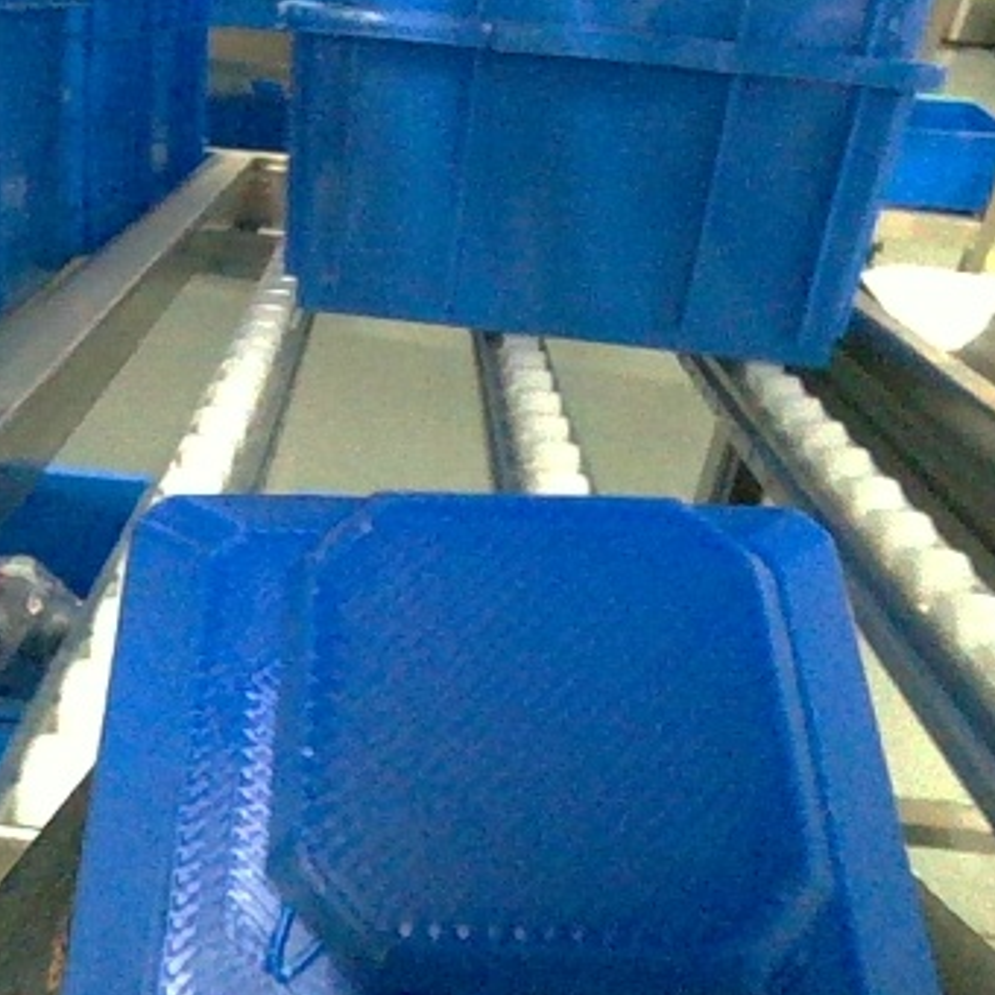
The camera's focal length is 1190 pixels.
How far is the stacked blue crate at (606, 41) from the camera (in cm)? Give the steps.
Physical size ≈ 33.7 cm
Endpoints: (285, 6), (933, 77)
Apparent size = sqrt((933 - 285)^2 + (77 - 6)^2) = 652 px
Distance = focal length * physical size / apparent size = 1190 * 33.7 / 652 = 61.5 cm
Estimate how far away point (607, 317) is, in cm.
68.5
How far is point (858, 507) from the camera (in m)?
0.529
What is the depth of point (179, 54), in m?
0.905
